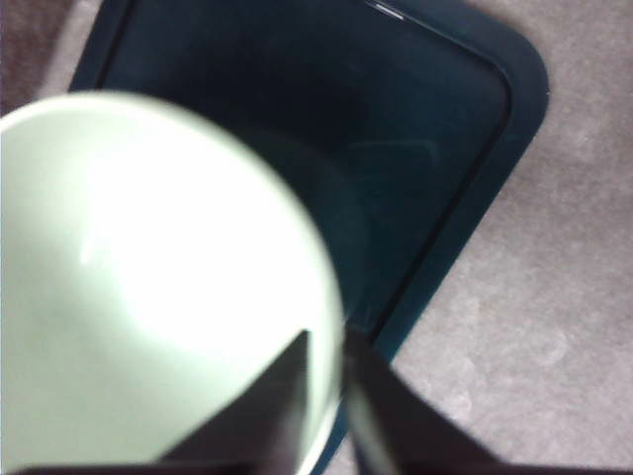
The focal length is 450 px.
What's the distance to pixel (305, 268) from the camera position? 0.113 metres
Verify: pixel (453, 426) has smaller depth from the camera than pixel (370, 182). yes
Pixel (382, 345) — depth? 0.175 metres
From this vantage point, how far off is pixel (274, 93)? 0.165 metres
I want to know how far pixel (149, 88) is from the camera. 0.171 metres
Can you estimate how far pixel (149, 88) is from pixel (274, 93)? 0.049 metres
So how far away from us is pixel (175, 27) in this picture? 0.166 metres
